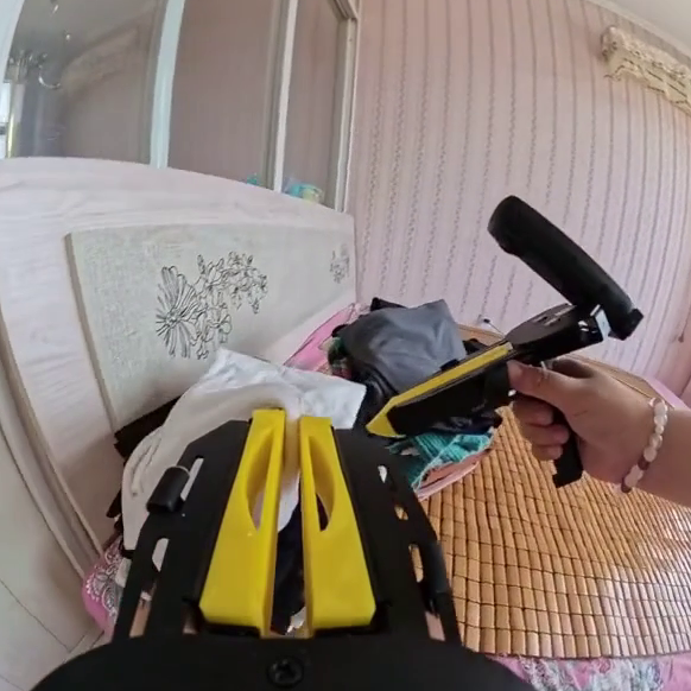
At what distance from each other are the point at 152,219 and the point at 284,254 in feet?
1.876

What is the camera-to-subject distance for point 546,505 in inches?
25.42

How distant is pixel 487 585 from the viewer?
0.434m

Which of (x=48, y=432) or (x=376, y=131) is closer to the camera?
(x=48, y=432)

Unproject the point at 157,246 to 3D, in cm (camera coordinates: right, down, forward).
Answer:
(-31.5, -18.3, 51.1)

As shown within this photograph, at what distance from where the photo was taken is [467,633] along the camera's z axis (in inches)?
13.79

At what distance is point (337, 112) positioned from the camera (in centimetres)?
179.4

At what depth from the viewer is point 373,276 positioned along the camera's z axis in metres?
2.240

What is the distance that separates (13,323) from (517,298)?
2371 mm

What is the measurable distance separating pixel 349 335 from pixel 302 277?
60.5cm

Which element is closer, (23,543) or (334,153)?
(23,543)

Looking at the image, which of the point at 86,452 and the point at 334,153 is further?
the point at 334,153

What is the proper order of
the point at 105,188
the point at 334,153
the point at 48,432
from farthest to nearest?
1. the point at 334,153
2. the point at 105,188
3. the point at 48,432

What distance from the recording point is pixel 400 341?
635 mm

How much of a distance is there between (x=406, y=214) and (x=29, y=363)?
2.113 m

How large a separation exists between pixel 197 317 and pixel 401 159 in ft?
6.061

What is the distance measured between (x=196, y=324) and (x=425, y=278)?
70.87 inches

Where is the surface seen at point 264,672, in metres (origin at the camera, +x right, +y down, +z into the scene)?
(-0.011, 0.052, 0.035)

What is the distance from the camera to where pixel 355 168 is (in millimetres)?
2025

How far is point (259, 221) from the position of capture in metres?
0.896

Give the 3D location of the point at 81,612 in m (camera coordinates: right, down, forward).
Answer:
(-0.598, 0.590, 0.434)

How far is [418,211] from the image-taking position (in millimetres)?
2048

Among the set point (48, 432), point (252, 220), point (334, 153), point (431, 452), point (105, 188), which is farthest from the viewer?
point (334, 153)
